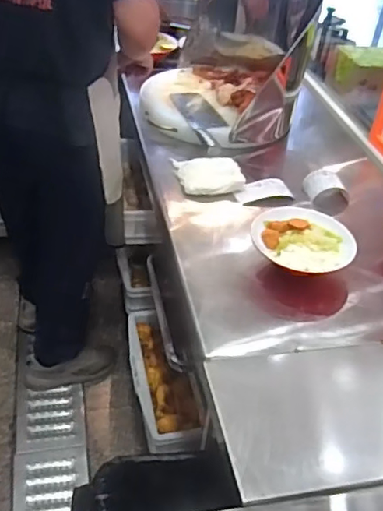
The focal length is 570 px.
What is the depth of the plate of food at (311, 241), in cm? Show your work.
Endpoints: (250, 228), (357, 252)
Physical size ≈ 21.2 cm
Size in the image = √((357 - 250)² + (252 - 228)²) = 110 px
Depth = focal length · physical size / size in the image = 570 · 21.2 / 110 = 109.9 cm
